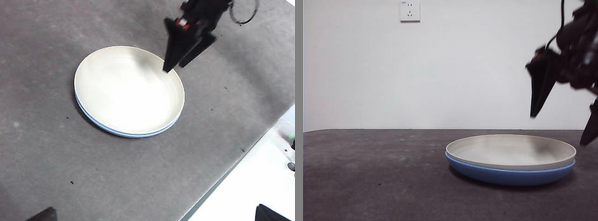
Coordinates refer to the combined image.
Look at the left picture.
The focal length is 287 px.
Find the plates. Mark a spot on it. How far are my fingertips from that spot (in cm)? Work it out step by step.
Where the fingertips would meet: at (159, 213), depth ≈ 12.3 cm
Plates: at (127, 87), depth ≈ 55.6 cm
Ahead = object depth − fingertip depth = 55.6 − 12.3 = 43.3 cm
Right of the fingertips ≈ -5.8 cm
Down from the fingertips ≈ -14.0 cm
Total distance = √(ahead² + right² + down²) = √(43.3² + (-5.8)² + (-14.0)²) = 45.9 cm
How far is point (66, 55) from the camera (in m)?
0.574
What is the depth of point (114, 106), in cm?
52.3
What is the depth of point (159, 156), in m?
0.504
